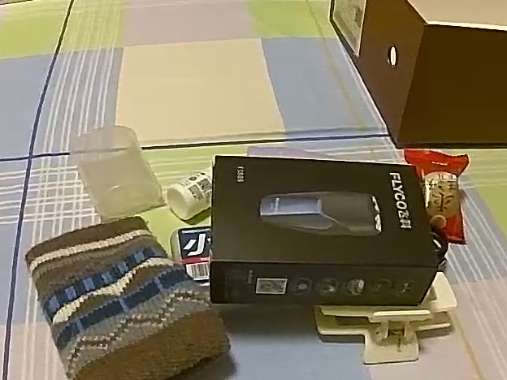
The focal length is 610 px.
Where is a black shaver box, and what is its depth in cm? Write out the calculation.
Location: (300, 231)
Edge pixels: (212, 228), (432, 233)
Size in pixels = sqrt((432 - 212)^2 + (233 - 228)^2) = 220 px
Physical size ≈ 12.5 cm
Distance = focal length * physical size / size in pixels = 610 * 12.5 / 220 = 34.7 cm
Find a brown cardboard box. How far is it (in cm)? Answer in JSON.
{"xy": [471, 40], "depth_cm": 43.5}
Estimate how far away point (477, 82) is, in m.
0.470
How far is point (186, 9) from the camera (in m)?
0.658
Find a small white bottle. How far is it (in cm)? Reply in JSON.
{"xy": [192, 194], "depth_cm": 42.4}
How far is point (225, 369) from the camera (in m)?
0.356
